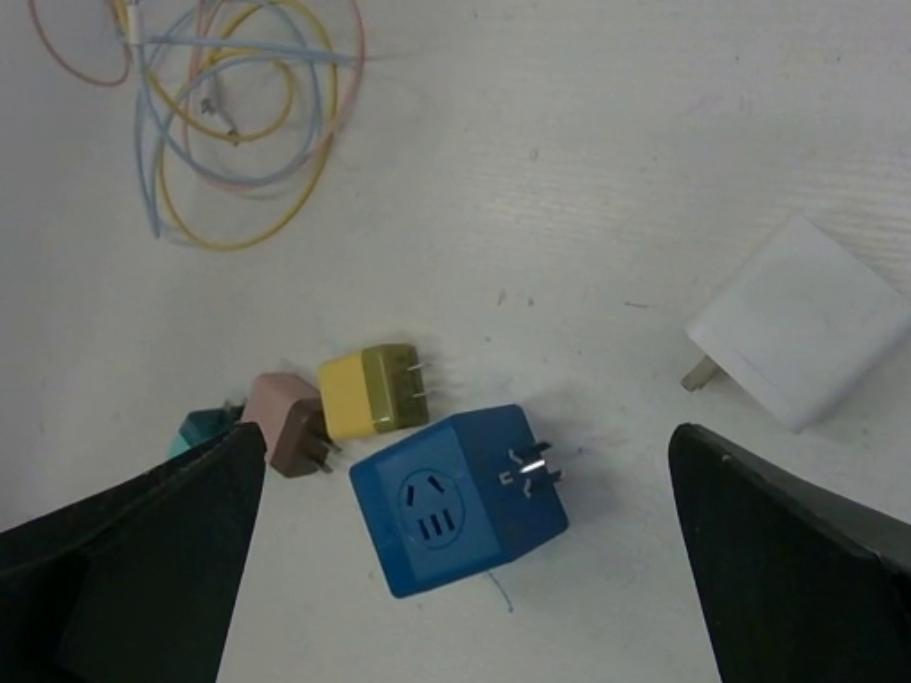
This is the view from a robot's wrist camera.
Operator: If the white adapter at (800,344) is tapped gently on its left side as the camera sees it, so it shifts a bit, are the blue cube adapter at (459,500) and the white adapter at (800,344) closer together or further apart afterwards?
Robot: Further apart
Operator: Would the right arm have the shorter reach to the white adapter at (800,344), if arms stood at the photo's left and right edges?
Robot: Yes
